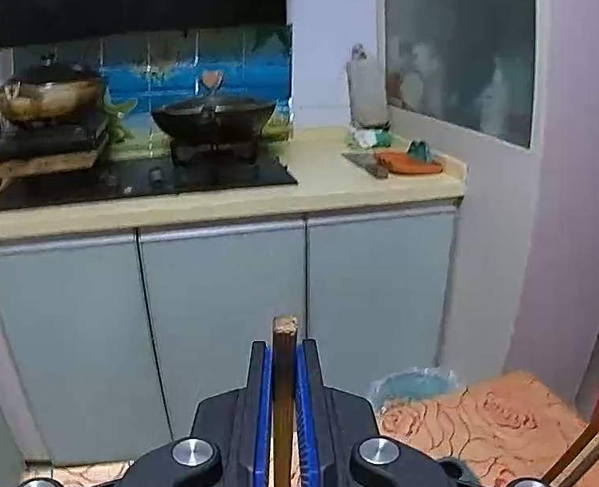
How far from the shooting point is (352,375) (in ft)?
4.146

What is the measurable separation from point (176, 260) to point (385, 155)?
591mm

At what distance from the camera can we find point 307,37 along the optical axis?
145.1cm

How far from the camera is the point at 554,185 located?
34.01 inches

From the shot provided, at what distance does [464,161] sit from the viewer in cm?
111.5

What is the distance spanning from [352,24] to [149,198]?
2.939 ft

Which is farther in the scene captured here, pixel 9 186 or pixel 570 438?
pixel 9 186

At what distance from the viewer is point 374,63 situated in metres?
1.447

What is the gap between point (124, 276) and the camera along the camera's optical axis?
101.2 cm

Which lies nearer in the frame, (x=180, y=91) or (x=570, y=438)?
(x=570, y=438)

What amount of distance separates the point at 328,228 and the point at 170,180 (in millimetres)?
391

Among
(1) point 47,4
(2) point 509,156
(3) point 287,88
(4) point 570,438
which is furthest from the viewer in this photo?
(3) point 287,88

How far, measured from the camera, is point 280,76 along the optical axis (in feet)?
4.844

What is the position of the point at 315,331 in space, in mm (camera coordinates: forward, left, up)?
(1179, -38, -214)

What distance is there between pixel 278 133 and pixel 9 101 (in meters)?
0.829

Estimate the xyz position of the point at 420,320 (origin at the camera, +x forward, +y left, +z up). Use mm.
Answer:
(1251, -317, -200)

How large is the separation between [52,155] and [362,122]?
3.042ft

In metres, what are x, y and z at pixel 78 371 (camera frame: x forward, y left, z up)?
(1.072, 0.530, -0.310)

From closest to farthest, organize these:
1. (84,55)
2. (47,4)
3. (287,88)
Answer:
1. (47,4)
2. (84,55)
3. (287,88)

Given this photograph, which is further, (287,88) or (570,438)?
(287,88)

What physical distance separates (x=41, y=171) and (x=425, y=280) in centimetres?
95.1

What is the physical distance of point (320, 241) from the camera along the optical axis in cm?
109.2

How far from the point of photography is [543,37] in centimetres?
76.5
